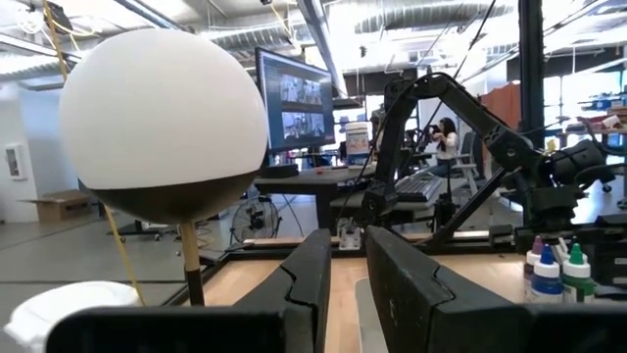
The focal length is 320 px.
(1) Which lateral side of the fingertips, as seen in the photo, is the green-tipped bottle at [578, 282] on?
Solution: right
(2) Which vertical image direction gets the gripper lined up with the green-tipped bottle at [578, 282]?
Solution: down
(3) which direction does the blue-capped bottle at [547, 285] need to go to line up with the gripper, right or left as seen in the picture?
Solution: left
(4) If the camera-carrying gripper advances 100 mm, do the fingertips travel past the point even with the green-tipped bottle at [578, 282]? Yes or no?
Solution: no
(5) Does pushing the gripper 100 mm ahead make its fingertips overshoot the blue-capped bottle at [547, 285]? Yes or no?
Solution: no
